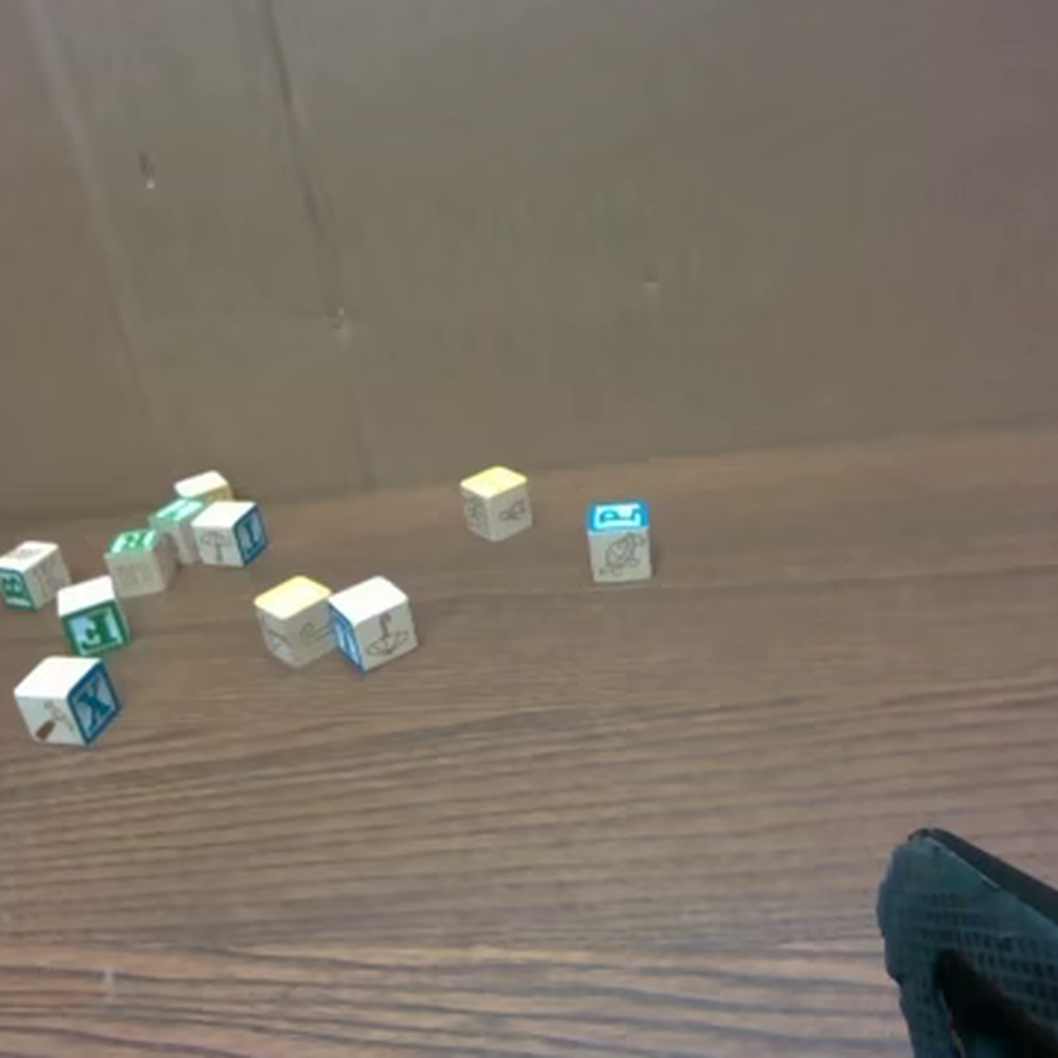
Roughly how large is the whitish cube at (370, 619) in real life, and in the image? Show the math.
True span ≈ 3.9 cm
Edge pixels: (354, 586), (390, 659)
Span in pixels = √((390 - 354)² + (659 - 586)²) = 81 px
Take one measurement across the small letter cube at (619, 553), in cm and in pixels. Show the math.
True span ≈ 3.9 cm
Edge pixels: (617, 504), (621, 581)
Span in pixels = √((621 - 617)² + (581 - 504)²) = 77 px
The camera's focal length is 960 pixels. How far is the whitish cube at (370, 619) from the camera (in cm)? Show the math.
Depth = focal length · true span / span in pixels = 960 · 3.9 / 81 = 46.2 cm
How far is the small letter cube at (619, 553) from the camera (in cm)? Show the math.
Depth = focal length · true span / span in pixels = 960 · 3.9 / 77 = 48.6 cm
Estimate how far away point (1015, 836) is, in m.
0.304
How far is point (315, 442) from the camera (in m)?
0.655
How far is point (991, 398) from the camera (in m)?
0.572
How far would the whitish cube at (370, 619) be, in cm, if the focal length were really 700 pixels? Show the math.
Depth = focal length · true span / span in pixels = 700 · 3.9 / 81 = 33.7 cm
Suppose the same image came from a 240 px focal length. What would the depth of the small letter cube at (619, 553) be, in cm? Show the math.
Depth = focal length · true span / span in pixels = 240 · 3.9 / 77 = 12.2 cm
